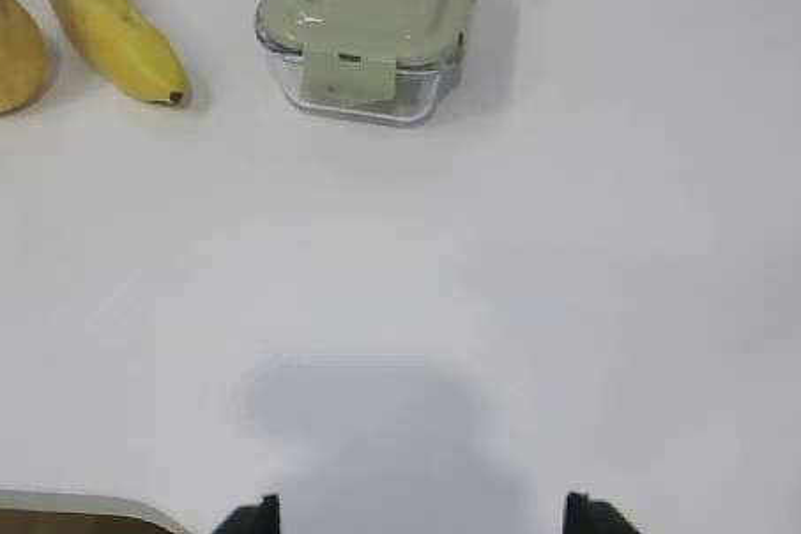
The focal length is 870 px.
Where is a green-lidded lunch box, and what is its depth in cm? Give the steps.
Pixel: (363, 50)
Endpoints: (267, 55), (464, 55)
Size in the image = 464 - 267 = 197 px
Physical size ~ 9.7 cm
Distance from the camera = focal length * physical size / size in the image = 870 * 9.7 / 197 = 42.8 cm
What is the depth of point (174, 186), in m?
0.430
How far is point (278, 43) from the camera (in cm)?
42.4
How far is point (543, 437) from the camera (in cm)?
35.9
